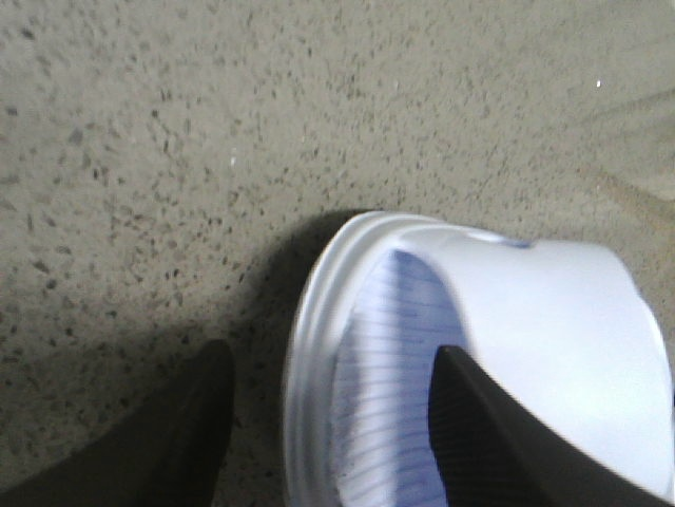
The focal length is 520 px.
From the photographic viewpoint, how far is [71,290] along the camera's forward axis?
11.5 cm

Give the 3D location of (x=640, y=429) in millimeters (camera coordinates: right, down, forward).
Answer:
(95, 62, 166)

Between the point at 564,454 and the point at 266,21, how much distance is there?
0.146 meters

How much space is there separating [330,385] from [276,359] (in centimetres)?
3.2

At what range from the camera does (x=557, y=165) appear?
0.956 feet

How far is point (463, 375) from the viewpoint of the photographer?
9.7 centimetres

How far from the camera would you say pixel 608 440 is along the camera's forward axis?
15.8cm

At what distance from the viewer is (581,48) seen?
347mm

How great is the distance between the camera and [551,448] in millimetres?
77

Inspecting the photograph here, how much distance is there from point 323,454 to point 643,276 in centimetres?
31.4

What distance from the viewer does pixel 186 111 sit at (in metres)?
0.142

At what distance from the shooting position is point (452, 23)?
0.799 ft

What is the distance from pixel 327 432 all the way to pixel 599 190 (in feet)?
0.905

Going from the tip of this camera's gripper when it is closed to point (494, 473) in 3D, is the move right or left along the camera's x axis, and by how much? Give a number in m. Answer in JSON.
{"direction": "right", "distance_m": 0.024}

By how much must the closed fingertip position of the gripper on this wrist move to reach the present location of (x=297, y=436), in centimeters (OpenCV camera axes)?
(-0.8, 1.1, -0.3)

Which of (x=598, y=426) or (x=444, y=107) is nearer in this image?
(x=598, y=426)

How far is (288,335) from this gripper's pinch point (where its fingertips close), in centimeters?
3.7

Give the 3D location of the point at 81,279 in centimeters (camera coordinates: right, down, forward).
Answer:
(-5.7, 1.0, 11.7)

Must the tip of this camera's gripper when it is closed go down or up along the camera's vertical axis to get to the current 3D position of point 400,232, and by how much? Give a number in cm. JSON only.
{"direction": "up", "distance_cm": 3.3}

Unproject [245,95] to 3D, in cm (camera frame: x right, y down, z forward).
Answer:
(-2.8, -4.1, 15.6)

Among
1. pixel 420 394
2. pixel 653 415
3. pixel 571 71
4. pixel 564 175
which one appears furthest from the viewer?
pixel 571 71

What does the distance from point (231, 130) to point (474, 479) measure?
0.355 ft

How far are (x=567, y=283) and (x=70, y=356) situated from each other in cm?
14.3

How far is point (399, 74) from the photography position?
8.21 inches

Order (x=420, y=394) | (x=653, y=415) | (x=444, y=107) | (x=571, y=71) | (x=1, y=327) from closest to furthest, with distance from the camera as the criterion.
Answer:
(x=1, y=327)
(x=420, y=394)
(x=653, y=415)
(x=444, y=107)
(x=571, y=71)

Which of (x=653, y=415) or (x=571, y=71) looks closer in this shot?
(x=653, y=415)

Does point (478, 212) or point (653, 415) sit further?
point (478, 212)
